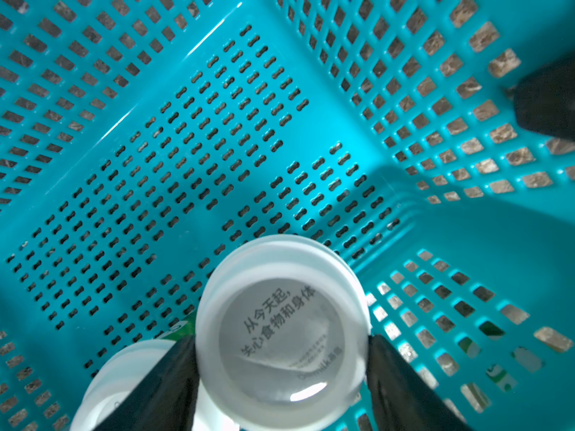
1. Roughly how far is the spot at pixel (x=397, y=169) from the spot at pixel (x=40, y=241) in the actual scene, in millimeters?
265 mm
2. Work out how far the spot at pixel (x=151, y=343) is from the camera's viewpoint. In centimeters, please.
11.1 cm
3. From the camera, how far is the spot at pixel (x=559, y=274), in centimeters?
9.1 cm
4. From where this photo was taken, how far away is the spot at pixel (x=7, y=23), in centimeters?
11.4 cm
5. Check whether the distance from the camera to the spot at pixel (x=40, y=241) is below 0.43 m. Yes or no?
yes
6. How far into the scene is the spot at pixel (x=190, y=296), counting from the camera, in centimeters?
17.8 cm
